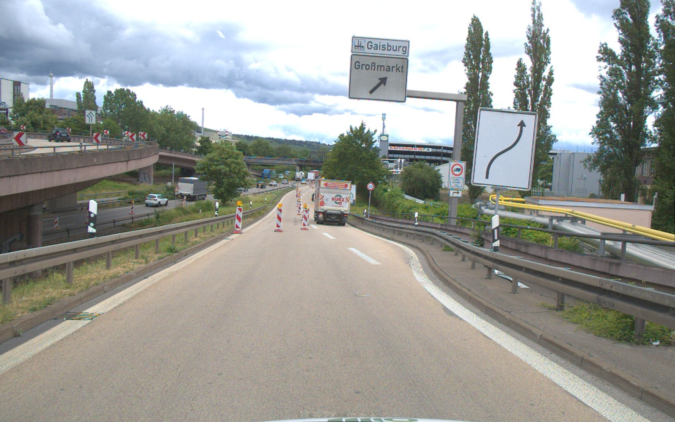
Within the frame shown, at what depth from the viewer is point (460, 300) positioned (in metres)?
9.85

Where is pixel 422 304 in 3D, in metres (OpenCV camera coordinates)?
(1.29, 1.51, 9.26)

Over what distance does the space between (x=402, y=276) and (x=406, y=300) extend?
3.36m

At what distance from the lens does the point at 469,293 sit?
998 cm

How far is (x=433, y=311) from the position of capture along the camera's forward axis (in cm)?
866

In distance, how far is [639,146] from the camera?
223ft

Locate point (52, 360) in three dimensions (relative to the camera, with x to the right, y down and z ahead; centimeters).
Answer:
(-282, 141, 551)

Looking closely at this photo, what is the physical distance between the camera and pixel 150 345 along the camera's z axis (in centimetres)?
615

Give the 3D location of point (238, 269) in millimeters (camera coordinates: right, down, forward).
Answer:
(-2482, 1393, 13473)

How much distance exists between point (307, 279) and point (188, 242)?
8326 mm

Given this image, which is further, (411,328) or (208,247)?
(208,247)

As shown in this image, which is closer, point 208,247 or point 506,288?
point 506,288

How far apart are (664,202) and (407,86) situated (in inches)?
1656

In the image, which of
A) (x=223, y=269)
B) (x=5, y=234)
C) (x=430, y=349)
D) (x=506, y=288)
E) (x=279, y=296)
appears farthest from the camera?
(x=5, y=234)

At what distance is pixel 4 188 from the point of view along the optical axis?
19460 mm

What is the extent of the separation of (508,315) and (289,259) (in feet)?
30.5

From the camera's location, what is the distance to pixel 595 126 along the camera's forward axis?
72.7 meters

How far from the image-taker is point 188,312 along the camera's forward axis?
803 centimetres

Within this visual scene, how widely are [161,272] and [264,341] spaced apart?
6650 millimetres

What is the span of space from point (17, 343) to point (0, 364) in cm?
83

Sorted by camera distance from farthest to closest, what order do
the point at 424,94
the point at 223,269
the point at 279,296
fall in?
1. the point at 424,94
2. the point at 223,269
3. the point at 279,296

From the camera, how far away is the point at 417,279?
41.7 ft

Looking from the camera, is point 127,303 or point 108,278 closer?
point 127,303
